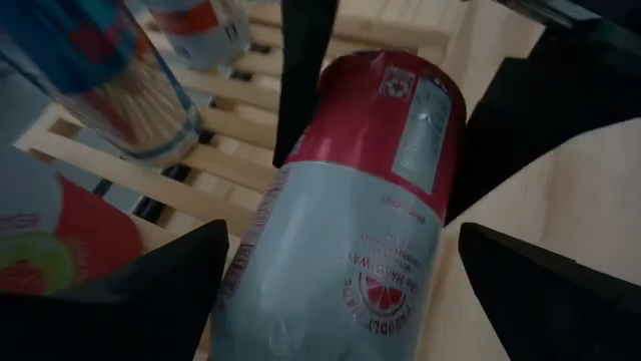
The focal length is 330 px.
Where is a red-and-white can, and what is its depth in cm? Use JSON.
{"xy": [203, 25], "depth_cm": 19.8}
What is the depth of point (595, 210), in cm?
31.6
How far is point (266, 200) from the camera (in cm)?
10.0
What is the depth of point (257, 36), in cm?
24.0
